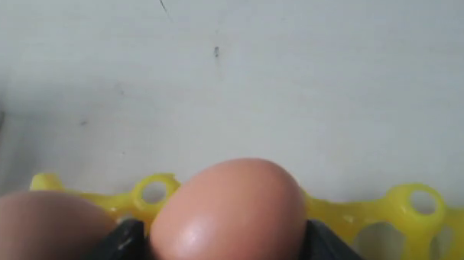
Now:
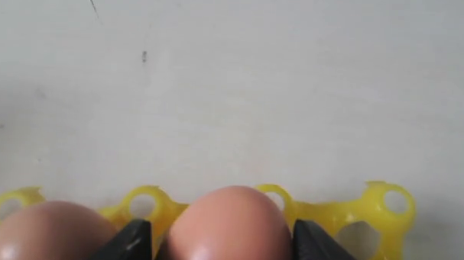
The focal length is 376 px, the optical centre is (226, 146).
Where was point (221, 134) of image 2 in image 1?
[298, 125]
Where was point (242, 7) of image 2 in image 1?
[309, 1]
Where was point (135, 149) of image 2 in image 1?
[214, 142]
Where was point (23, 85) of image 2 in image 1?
[101, 83]
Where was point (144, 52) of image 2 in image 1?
[216, 47]
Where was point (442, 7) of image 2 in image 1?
out of view
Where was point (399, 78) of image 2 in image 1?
out of view
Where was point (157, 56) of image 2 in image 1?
[229, 52]
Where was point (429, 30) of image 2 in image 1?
out of view
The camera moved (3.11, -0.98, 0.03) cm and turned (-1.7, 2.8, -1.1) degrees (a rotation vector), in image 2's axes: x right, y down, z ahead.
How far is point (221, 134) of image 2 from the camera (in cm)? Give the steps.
In image 1: (298, 125)
Lens distortion: small
Without the rotation = (298, 125) rotated by (1.7, -2.8, 1.1) degrees = (280, 115)
Disparity in x = 280 - 221 = 59 px
Pixels from centre = 280 - 226 = 54 px
Depth = (focal length · move right - pixels from centre · move ahead) / disparity = (376 · 3.11 - 54 · 0.03) / 59 = (1169.36 - 1.62) / 59 = 1167.74 / 59 = 19.8 cm
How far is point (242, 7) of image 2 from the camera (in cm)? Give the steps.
In image 1: (309, 1)
Lens distortion: small
Without the rotation = (309, 1) rotated by (1.7, -2.8, 1.1) degrees = (294, -9)
Disparity in x = 294 - 242 = 52 px
Pixels from centre = 294 - 226 = 68 px
Depth = (focal length · move right - pixels from centre · move ahead) / disparity = (376 · 3.11 - 68 · 0.03) / 52 = (1169.36 - 2.04) / 52 = 1167.32 / 52 = 22.4 cm
